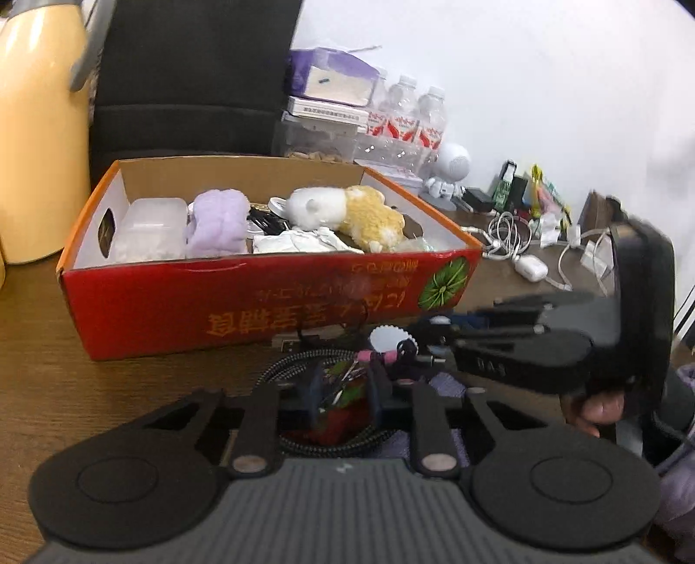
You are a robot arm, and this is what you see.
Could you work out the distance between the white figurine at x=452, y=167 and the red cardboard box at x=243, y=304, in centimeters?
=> 52 centimeters
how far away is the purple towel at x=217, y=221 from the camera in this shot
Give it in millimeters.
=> 250 millimeters
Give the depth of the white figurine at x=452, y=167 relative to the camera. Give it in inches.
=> 22 inches
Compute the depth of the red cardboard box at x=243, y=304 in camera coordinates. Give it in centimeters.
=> 19 centimeters
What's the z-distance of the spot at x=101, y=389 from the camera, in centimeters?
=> 15 centimeters
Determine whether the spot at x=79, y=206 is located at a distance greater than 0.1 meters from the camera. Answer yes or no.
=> Yes
